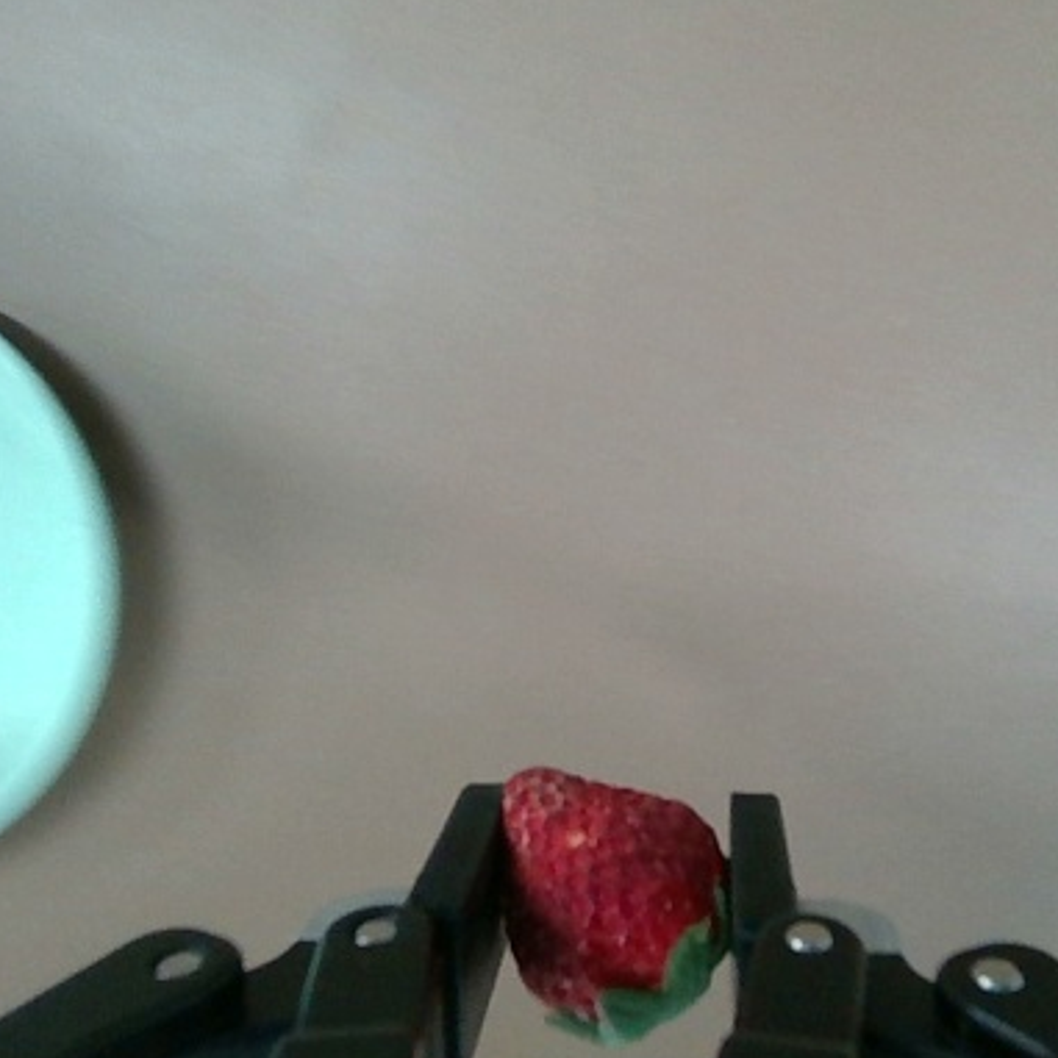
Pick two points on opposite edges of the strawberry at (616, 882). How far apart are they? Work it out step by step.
True size ~ 3.2 cm
Edges: (616, 787), (616, 1042)
Apparent size = 1042 - 787 = 255 px
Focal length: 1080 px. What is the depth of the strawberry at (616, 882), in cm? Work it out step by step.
Distance from the camera = focal length * true size / apparent size = 1080 * 3.2 / 255 = 13.6 cm
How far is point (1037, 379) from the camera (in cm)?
35.8
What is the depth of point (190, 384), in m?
0.346
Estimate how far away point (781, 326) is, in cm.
35.3
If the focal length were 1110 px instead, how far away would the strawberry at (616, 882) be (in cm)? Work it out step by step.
Distance from the camera = focal length * true size / apparent size = 1110 * 3.2 / 255 = 13.9 cm
